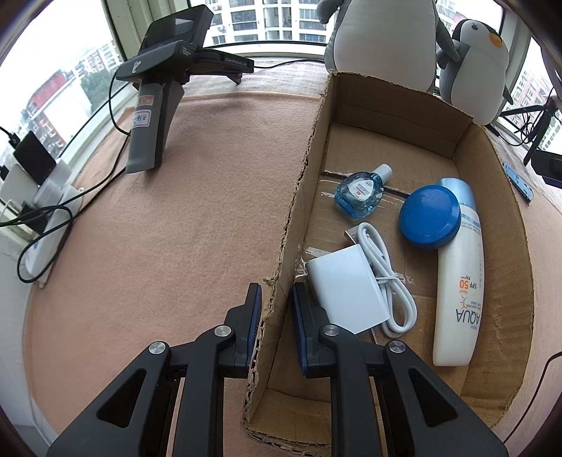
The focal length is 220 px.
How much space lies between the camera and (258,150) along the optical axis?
0.19m

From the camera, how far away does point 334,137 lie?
0.19m

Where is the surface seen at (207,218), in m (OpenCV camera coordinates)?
(-0.056, -0.011, 0.163)

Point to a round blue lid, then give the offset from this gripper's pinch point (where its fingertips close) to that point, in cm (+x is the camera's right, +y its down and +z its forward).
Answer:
[430,221], offset (10.6, -4.2, -0.8)

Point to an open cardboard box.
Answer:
(299,197)

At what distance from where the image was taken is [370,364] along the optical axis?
6.3 centimetres

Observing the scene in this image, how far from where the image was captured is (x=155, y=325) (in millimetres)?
129

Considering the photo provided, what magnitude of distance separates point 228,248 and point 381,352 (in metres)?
0.12

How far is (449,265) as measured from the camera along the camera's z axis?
0.366 feet

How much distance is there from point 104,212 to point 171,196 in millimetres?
91

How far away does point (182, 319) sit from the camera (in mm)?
131

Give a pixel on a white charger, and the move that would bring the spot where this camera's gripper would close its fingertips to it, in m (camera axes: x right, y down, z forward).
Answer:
(348, 292), offset (0.037, -0.003, -0.023)

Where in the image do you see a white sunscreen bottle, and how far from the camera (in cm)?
(457, 281), 10.3 cm

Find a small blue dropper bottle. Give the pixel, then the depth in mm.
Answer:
[362, 192], 141 mm

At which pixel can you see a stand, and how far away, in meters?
(158, 88), 0.153 meters

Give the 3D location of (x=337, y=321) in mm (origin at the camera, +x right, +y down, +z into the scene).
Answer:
(31, 46, 102)

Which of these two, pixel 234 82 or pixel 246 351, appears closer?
pixel 246 351

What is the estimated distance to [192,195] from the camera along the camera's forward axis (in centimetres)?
17.2

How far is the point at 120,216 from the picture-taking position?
0.560 ft

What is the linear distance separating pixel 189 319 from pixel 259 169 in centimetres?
13.0

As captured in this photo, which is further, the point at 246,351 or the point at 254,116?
the point at 254,116

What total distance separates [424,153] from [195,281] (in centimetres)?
25.1

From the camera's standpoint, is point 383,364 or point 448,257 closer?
point 383,364
